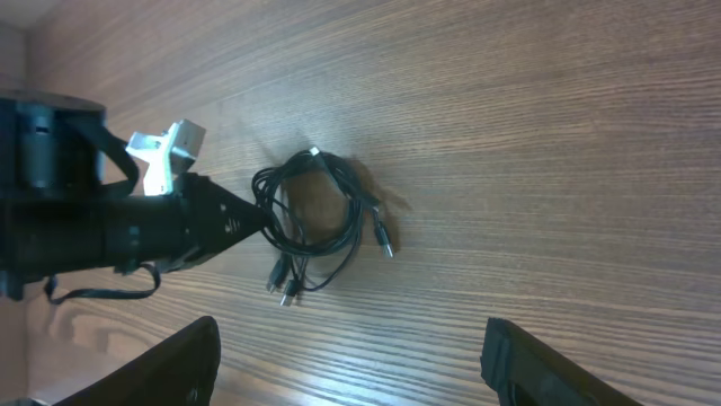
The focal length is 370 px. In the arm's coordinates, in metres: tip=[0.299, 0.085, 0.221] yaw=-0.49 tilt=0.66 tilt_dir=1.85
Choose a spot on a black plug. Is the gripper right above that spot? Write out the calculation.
Black plug: at (276, 277)
Where the gripper would land: (493, 252)
Error right in the picture ≈ -0.227 m
Error up in the picture ≈ -0.042 m
Picture right, in the arm's axes = (cos(yaw), sin(yaw)) = (cos(-0.49), sin(-0.49)) = (0.882, -0.471)
Picture up, in the arm's axes = (-sin(yaw), cos(yaw)) = (0.471, 0.882)
Move = error right · picture right + error up · picture up = -0.227 · (0.882, -0.471) + (-0.042) · (0.471, 0.882) = (-0.220, 0.070) m
Target = tip + move = (0.299, 0.085) + (-0.220, 0.070) = (0.079, 0.155) m
Distance to move = √((-0.220)² + 0.070²) = 0.231 m
Lined up (within 0.02 m)? 0.231 ≥ 0.02, so no
